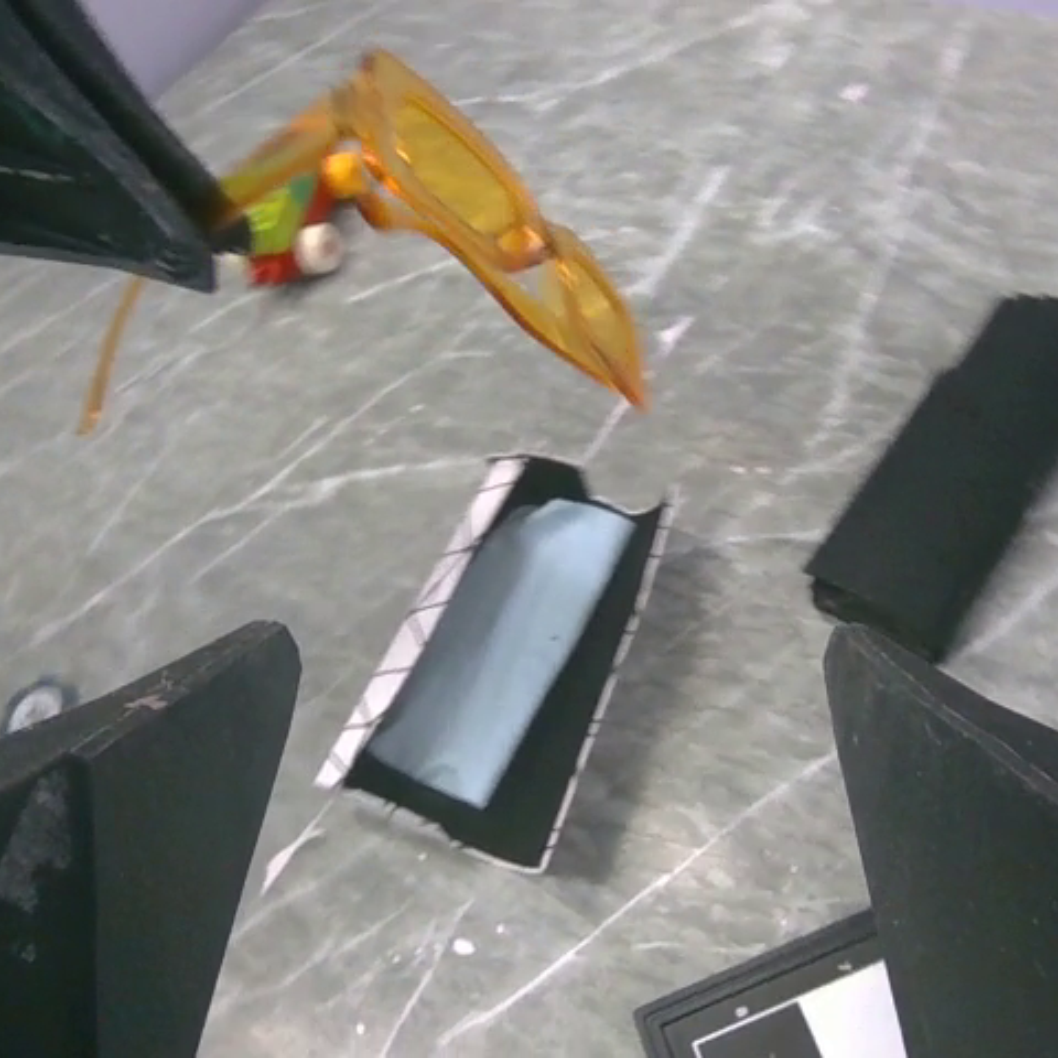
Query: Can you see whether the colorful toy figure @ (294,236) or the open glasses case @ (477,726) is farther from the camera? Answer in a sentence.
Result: Of the colorful toy figure @ (294,236) and the open glasses case @ (477,726), the one with the larger depth is the colorful toy figure.
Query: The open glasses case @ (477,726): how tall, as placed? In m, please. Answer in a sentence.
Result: The open glasses case @ (477,726) rises 0.037 metres from the table.
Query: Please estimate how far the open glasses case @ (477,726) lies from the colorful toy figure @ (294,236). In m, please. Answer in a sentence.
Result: As the crow flies, the open glasses case @ (477,726) to the colorful toy figure @ (294,236) is 0.323 metres.
